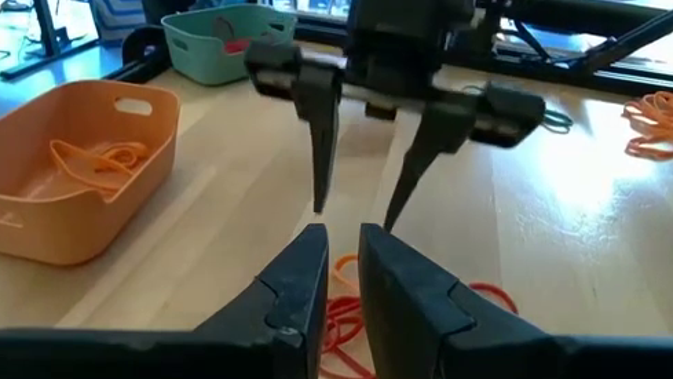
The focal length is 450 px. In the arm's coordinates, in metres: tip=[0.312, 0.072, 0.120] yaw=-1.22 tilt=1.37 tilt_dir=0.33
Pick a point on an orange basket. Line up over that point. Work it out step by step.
Orange basket: at (59, 183)
Where the gripper would land: below the image
Error right in the image ≈ -0.182 m
Error up in the image ≈ 0.196 m
Image right, in the arm's axes = (cos(yaw), sin(yaw)) = (cos(-1.22), sin(-1.22)) = (0.344, -0.939)
Image up, in the arm's axes = (-sin(yaw), cos(yaw)) = (0.939, 0.344)
Move = error right · image right + error up · image up = -0.182 · (0.344, -0.939) + 0.196 · (0.939, 0.344) = (0.121, 0.238) m
Target = tip + move = (0.312, 0.072) + (0.121, 0.238) = (0.433, 0.310) m
Distance to move = √(0.121² + 0.238²) = 0.267 m
Already lined up (within 0.02 m)? 0.267 ≥ 0.02, so no
